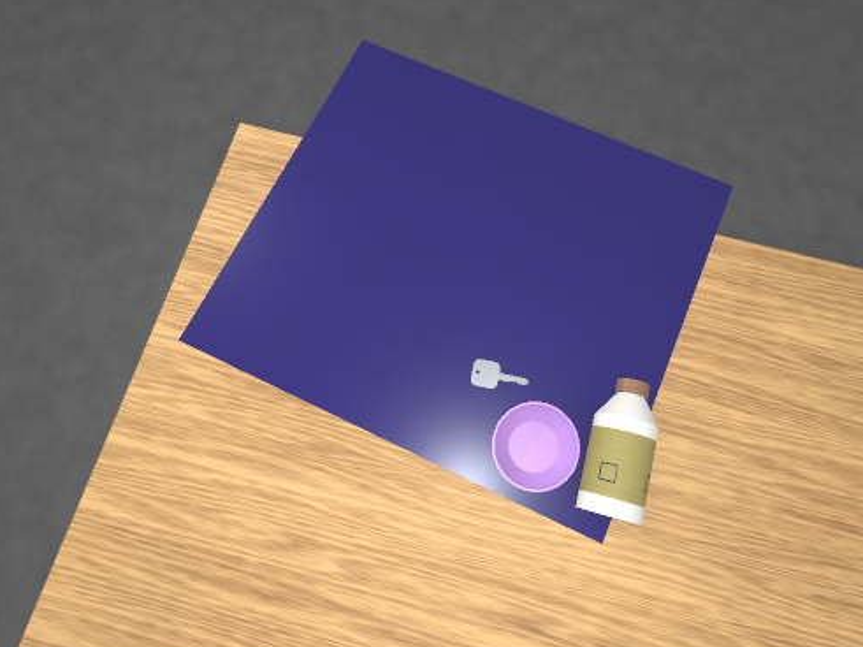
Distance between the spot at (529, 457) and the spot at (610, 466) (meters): 0.084
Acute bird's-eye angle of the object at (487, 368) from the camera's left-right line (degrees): 13
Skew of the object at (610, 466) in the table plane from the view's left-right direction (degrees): 74
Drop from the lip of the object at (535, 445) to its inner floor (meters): 0.018
